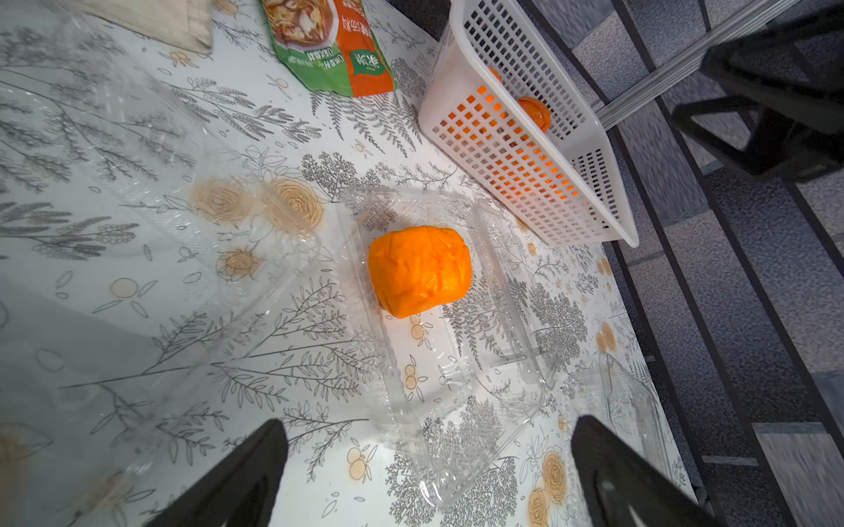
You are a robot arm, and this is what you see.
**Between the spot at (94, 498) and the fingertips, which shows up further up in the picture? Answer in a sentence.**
In the picture, the fingertips appear further up.

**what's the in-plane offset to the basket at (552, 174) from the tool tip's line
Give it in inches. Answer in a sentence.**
In the plane normal to the approach direction, the tool must move to align with the basket at (552, 174) by 5.4 in to the right and 0.9 in up.

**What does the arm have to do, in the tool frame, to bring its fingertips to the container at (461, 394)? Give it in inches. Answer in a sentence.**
Shift 1.2 in to the right, 4.6 in down and 4.4 in forward.

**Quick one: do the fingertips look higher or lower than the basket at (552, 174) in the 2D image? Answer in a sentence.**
The fingertips are lower in the 2D image.

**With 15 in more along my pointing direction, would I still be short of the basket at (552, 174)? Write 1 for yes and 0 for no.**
0

